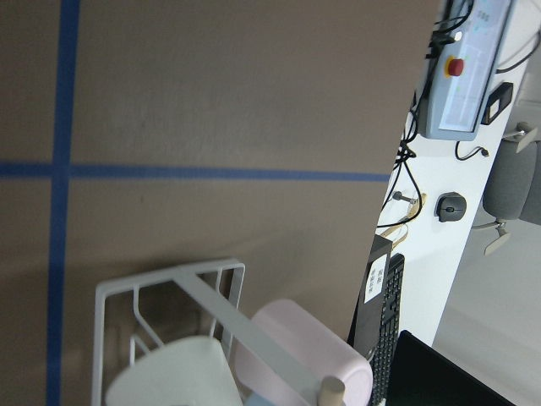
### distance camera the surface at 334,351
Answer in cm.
~27.7 centimeters

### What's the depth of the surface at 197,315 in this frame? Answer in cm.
~36.1 centimeters

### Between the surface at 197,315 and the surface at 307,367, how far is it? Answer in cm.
~13.3 centimeters

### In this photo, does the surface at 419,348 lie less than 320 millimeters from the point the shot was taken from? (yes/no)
No

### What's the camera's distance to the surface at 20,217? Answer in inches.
~9.5 inches

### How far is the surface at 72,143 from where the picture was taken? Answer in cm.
~24.7 centimeters

